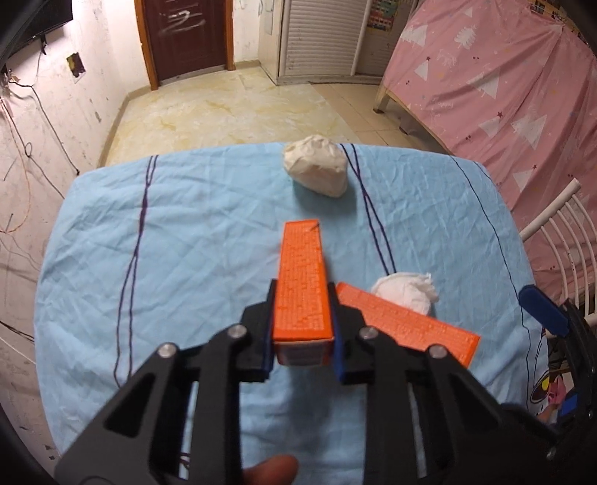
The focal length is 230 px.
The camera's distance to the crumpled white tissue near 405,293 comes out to 13.6 centimetres.
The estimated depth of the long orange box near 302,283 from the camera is 10.6 centimetres.
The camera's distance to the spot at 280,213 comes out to 18.2 centimetres.
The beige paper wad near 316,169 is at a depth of 16.3 centimetres.
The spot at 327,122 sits 149.0 centimetres from the camera.
